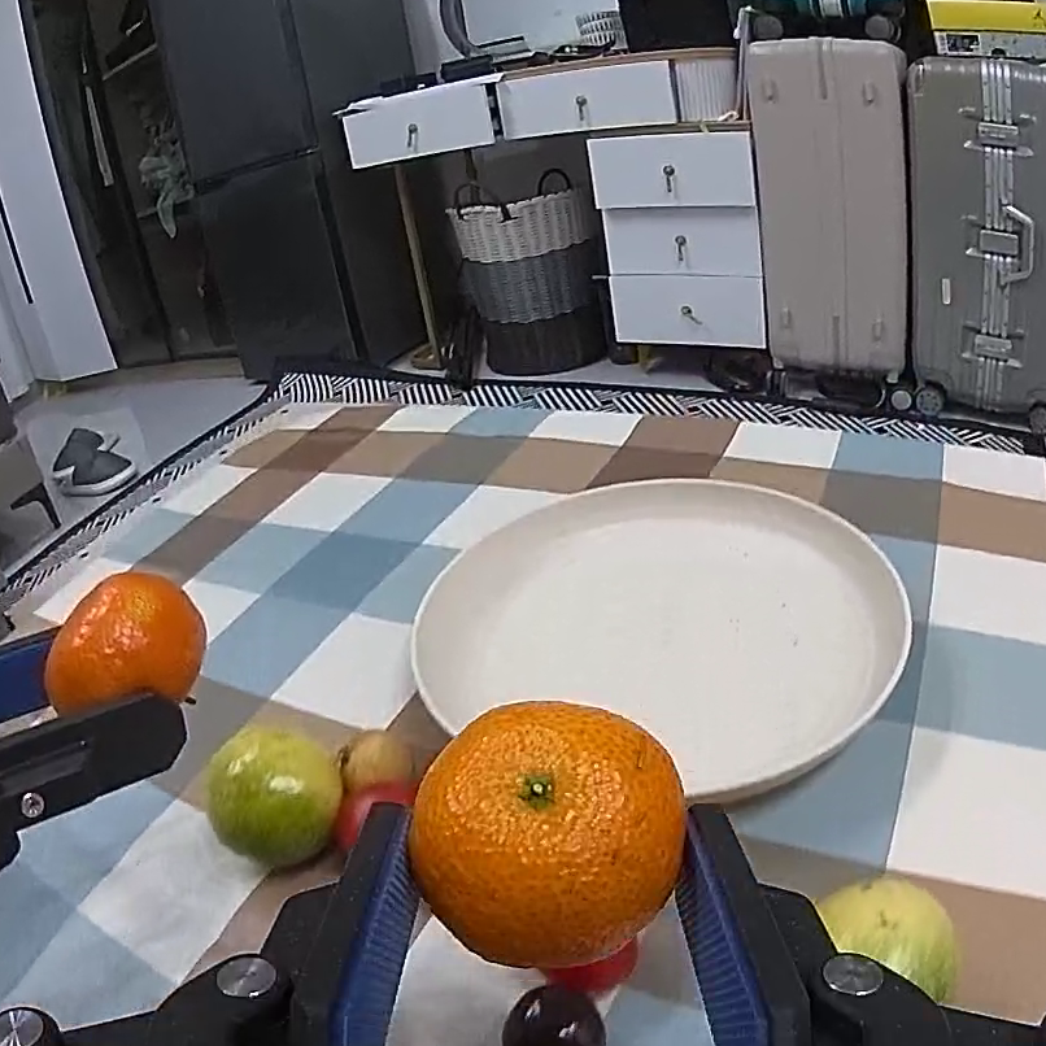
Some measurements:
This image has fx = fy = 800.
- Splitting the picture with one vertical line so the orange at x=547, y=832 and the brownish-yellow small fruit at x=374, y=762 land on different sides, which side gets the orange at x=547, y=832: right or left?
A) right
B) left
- A
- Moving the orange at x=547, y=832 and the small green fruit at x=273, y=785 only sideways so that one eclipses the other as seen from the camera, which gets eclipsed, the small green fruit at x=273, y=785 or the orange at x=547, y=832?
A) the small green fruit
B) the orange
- A
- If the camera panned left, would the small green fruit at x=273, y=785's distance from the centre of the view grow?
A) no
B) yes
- A
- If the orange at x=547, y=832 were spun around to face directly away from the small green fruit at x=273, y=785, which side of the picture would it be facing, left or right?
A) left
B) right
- B
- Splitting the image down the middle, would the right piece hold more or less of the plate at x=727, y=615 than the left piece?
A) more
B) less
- A
